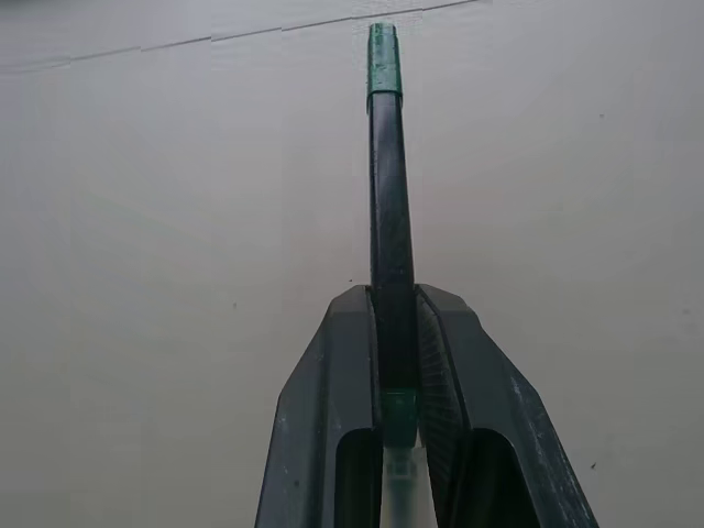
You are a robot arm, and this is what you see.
Compare the depth of the spot at pixel x=311, y=196 and the spot at pixel x=484, y=347; which is closer to the camera? Use a full sentence.
=> Checking the spot at pixel x=311, y=196 against the spot at pixel x=484, y=347, the one with less depth is the spot at pixel x=484, y=347.
Please determine how far apart the spot at pixel x=488, y=479 and the spot at pixel x=413, y=330 are. Use a full sentence.
=> The Euclidean distance from the spot at pixel x=488, y=479 to the spot at pixel x=413, y=330 measures 34 mm.
Along the viewing direction, how far away is the spot at pixel x=513, y=395? Use a full sentence.
=> The spot at pixel x=513, y=395 has a depth from the camera of 64 mm.
Of the two, the spot at pixel x=231, y=64 and the spot at pixel x=413, y=330, which one is farther back? Use a full sentence.
=> Comparing how far the spot at pixel x=231, y=64 and the spot at pixel x=413, y=330 are from the camera, the farther is the spot at pixel x=231, y=64.
